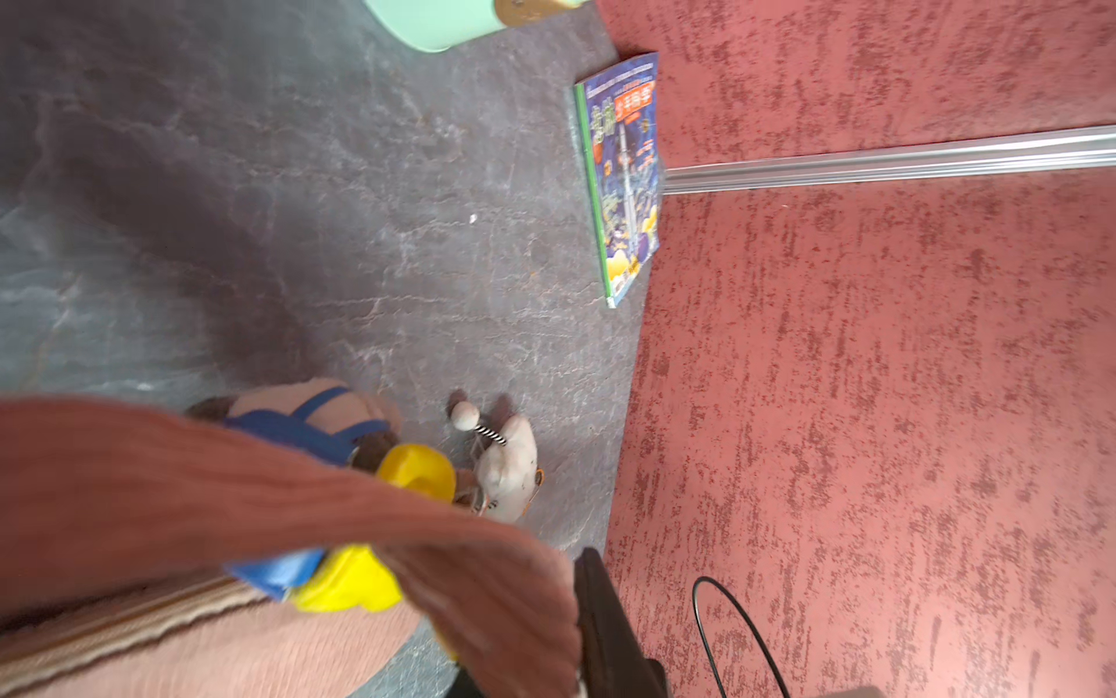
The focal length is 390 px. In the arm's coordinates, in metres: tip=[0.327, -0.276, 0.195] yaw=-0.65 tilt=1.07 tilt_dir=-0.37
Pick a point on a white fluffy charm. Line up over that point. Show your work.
White fluffy charm: pixel (509, 476)
Going straight down, the gripper lands at: (216, 416)
Error right in the picture: about 0.172 m
Error up in the picture: about -0.104 m
Picture right, in the arm's axes = (cos(yaw), sin(yaw)) = (cos(-0.65), sin(-0.65)) = (0.796, -0.605)
Picture up, in the arm's axes = (-sin(yaw), cos(yaw)) = (0.605, 0.796)
Move = error right * picture right + error up * picture up = 0.172 * (0.796, -0.605) + (-0.104) * (0.605, 0.796) = (0.074, -0.187) m
New position = tip + move = (0.327, -0.276) + (0.074, -0.187) = (0.401, -0.463) m
Distance to move = sqrt(0.074^2 + (-0.187)^2) = 0.201 m
Lined up already (within 0.02 m)? 0.201 >= 0.02, so no
